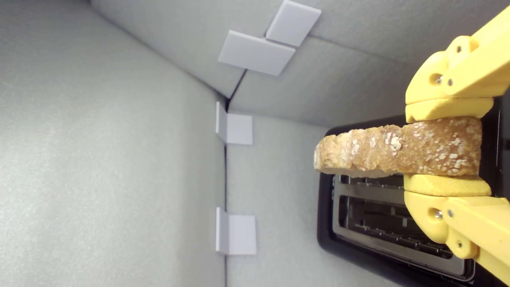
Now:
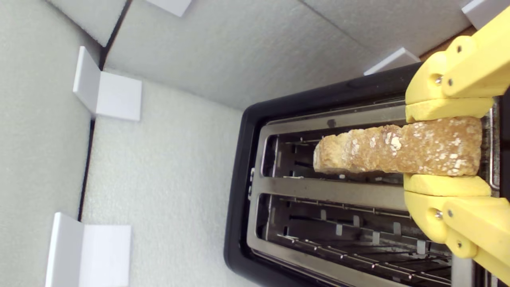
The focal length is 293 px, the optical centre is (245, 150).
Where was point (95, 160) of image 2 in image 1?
[229, 173]
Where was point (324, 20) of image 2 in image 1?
[385, 61]
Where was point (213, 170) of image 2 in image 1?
[306, 175]
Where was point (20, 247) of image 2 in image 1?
[201, 227]
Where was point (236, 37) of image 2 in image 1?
[317, 81]
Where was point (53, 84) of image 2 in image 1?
[205, 130]
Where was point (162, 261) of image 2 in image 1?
[275, 240]
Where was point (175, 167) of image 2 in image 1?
[278, 175]
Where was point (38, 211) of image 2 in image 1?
[206, 207]
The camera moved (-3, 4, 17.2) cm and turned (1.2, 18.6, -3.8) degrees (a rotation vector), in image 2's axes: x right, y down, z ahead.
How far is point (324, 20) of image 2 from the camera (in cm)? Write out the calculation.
Same point in image 1: (385, 61)
Lens distortion: small
With the camera's turn undone = (385, 61) rotated by (-1.2, -18.6, 3.8) degrees = (285, 81)
Parallax in y = 81 - 20 = 61 px
Pixels from centre = 81 - 150 = -69 px
Depth = (focal length * move down - pixels from centre * move ahead) / parallax = (293 * 4 - (-69) * 17.2) / 61 = (1172 - (-1186.8)) / 61 = 2358.8 / 61 = 38.7 cm
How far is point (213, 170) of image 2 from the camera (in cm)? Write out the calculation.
Same point in image 1: (306, 175)
Lens distortion: small
With the camera's turn undone = (306, 175) rotated by (-1.2, -18.6, 3.8) degrees = (208, 182)
Parallax in y = 182 - 170 = 12 px
Pixels from centre = 182 - 150 = 32 px
Depth = (focal length * move down - pixels from centre * move ahead) / parallax = (293 * 4 - 32 * 17.2) / 12 = (1172 - 550.4) / 12 = 621.6 / 12 = 51.8 cm
